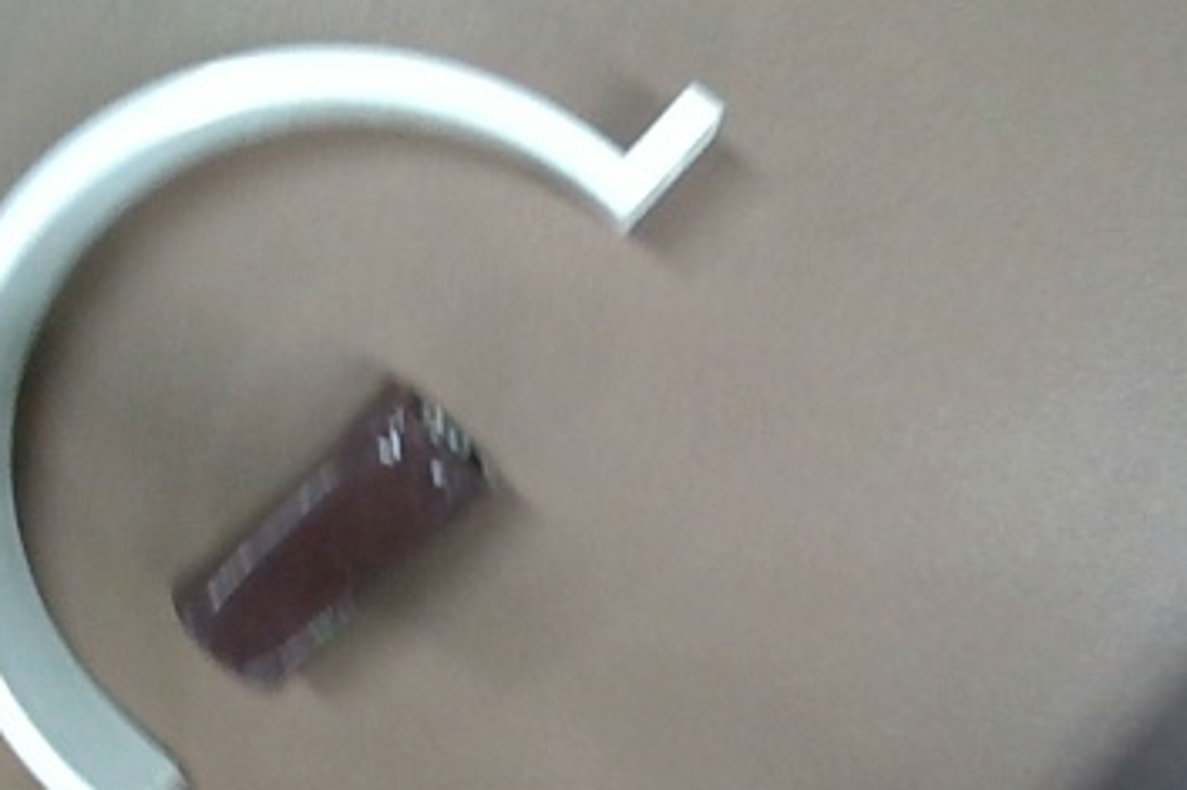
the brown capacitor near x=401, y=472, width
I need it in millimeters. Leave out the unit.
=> 24
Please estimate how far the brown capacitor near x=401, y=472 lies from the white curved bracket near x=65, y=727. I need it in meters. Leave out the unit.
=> 0.090
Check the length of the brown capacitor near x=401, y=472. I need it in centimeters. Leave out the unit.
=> 6.3
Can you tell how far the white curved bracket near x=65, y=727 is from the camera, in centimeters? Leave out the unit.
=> 26.4
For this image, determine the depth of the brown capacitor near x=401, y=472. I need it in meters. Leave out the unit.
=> 0.240
